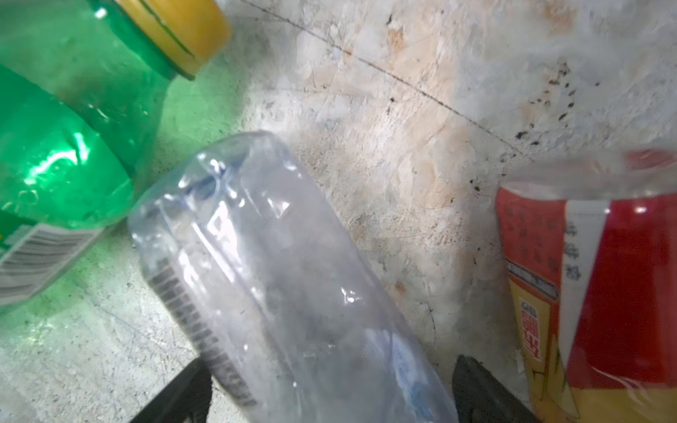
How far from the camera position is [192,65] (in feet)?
0.263

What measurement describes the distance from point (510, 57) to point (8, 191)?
0.516 feet

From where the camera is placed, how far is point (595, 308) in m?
0.084

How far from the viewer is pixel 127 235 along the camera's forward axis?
11.4 cm

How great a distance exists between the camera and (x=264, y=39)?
0.351ft

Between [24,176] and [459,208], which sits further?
[459,208]

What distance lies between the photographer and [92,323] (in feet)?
0.388

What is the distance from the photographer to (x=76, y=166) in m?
0.071

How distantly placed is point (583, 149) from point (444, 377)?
0.107 meters

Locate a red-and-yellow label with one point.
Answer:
(624, 289)

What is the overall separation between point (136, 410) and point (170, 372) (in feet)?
0.077

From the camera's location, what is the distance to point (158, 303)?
0.391ft

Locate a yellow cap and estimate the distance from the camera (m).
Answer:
(162, 7), 0.070 m

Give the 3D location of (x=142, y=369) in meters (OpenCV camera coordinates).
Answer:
(-0.085, 0.064, 0.123)

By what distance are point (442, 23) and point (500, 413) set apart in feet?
0.387

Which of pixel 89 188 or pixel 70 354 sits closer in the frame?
pixel 89 188

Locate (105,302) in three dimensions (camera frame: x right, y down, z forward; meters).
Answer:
(-0.097, 0.035, 0.117)

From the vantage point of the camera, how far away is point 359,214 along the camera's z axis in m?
0.121
